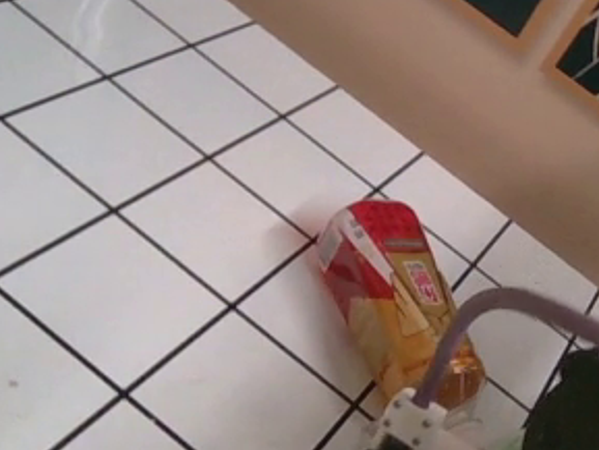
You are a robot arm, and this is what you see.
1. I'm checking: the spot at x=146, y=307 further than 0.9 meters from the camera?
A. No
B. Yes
A
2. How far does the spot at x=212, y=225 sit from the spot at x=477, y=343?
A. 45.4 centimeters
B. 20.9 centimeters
B
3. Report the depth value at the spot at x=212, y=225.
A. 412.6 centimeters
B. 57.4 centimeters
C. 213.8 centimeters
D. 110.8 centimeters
B
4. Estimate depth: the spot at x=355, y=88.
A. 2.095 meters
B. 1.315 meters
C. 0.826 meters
C
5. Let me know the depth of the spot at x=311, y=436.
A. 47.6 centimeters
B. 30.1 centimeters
A
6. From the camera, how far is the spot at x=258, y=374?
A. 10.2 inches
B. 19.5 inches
B
